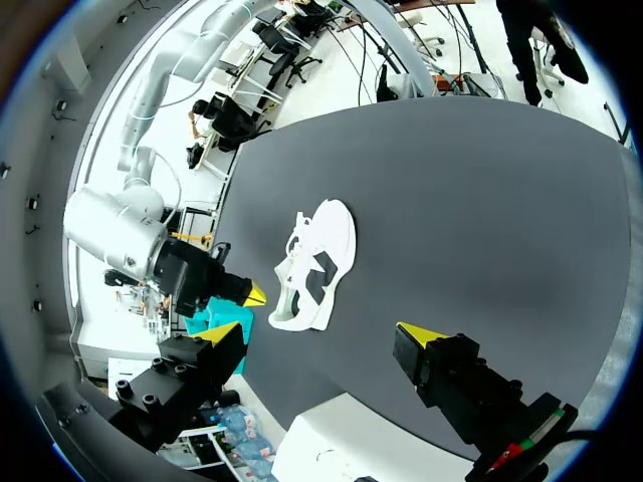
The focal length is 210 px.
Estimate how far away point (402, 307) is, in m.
0.34
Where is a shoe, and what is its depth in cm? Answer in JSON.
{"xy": [313, 263], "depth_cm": 50.2}
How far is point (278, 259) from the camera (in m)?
0.61
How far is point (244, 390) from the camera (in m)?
2.08
